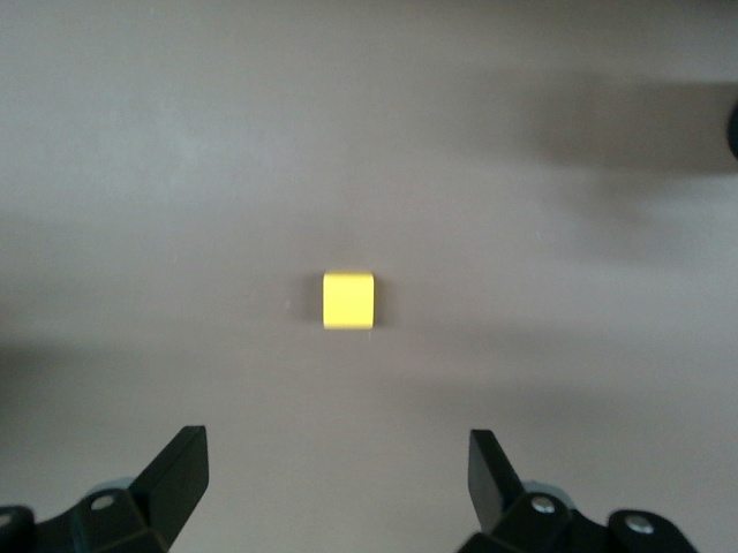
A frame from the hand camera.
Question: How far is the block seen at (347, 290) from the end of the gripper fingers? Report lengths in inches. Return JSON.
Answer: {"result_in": 11.2}

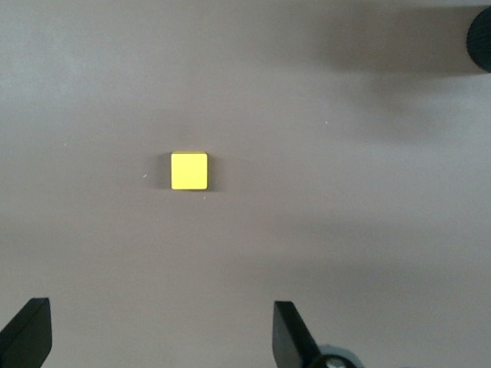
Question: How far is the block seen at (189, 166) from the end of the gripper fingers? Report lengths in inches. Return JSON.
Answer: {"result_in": 14.8}

